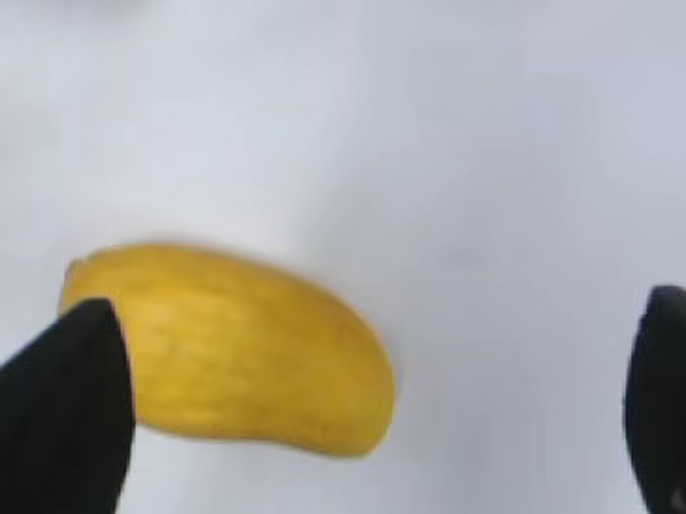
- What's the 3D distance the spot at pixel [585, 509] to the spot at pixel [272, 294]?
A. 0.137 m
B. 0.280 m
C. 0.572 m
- A
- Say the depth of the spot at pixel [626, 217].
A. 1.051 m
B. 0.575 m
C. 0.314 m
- C
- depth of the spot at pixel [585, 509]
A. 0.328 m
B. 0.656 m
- A
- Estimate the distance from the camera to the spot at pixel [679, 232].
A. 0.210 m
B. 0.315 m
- B
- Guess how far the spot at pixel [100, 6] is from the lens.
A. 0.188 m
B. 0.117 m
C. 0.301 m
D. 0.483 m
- C
